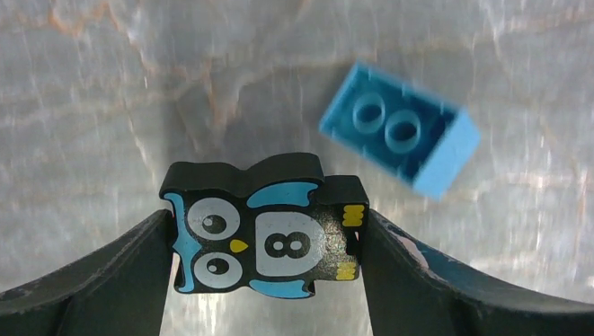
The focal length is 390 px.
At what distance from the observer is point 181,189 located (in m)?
0.126

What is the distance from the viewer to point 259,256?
0.138 meters

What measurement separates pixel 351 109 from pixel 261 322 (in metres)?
0.111

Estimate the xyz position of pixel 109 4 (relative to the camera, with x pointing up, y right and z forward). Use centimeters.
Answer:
(6.6, -7.6, 15.2)

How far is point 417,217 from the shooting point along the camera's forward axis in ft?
0.599

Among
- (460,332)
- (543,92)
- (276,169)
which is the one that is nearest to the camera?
(460,332)

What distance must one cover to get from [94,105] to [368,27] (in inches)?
4.72

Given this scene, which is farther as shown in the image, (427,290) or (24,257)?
(24,257)

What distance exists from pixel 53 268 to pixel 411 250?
0.162m

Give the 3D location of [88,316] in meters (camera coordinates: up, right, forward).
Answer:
(-0.029, -0.041, 0.074)

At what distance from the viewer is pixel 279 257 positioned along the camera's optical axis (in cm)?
13.9

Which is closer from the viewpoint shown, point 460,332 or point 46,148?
point 460,332

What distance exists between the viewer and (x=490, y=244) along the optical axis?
188mm

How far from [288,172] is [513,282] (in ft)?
0.446

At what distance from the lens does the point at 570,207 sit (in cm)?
18.8

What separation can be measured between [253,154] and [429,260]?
94 mm

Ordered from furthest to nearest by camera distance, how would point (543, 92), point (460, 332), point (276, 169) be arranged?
point (543, 92) > point (276, 169) > point (460, 332)

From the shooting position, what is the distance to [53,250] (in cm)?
17.2

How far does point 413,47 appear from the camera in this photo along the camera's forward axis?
0.166 meters

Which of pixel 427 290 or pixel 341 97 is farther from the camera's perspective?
pixel 341 97

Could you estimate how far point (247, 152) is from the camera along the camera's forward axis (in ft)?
0.556

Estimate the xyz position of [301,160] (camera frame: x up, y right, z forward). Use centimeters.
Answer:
(0.3, 0.1, 13.9)

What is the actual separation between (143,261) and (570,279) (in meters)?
0.199
